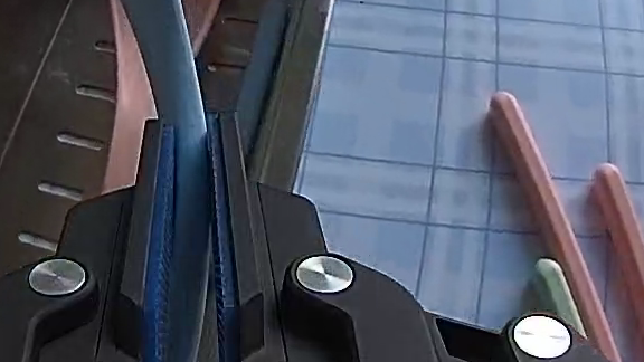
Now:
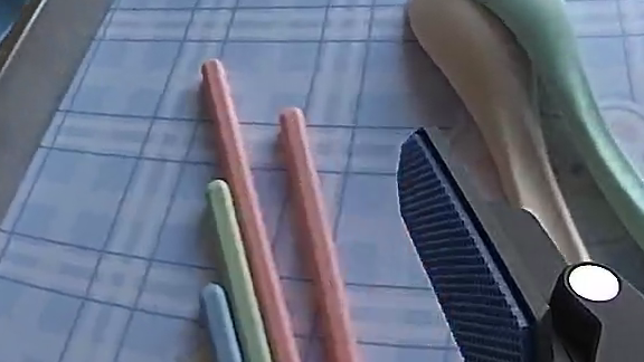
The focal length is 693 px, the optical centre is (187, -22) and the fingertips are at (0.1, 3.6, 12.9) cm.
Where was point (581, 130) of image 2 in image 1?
out of view
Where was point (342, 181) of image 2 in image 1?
out of view
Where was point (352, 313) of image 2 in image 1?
out of view
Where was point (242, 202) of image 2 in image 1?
[574, 277]
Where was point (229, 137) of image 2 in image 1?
[548, 196]
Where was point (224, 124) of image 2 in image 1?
[538, 179]
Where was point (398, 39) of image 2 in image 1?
out of view
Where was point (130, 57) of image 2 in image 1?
[376, 73]
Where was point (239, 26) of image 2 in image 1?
[508, 42]
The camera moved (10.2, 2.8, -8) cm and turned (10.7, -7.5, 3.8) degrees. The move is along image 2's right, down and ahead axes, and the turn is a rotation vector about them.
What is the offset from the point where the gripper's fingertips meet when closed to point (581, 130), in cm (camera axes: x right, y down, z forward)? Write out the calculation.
Same point in image 1: out of view, so can't triangulate
Estimated depth: about 15.9 cm
Right of the camera: about 10.5 cm
Down from the camera: about 4.0 cm
From the fingertips = (right, down, depth) - fingertips = (10.5, 4.0, 15.9) - (0.1, 3.6, 12.9) = (10.4, 0.4, 3.0) cm
Between the fingers? no
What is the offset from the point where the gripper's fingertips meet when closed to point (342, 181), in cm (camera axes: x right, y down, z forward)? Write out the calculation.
Same point in image 1: out of view, so can't triangulate
Estimated depth: about 18.9 cm
Right of the camera: about 4.5 cm
Down from the camera: about 5.8 cm
From the fingertips = (right, down, depth) - fingertips = (4.5, 5.8, 18.9) - (0.1, 3.6, 12.9) = (4.4, 2.2, 6.0) cm
Between the fingers? no
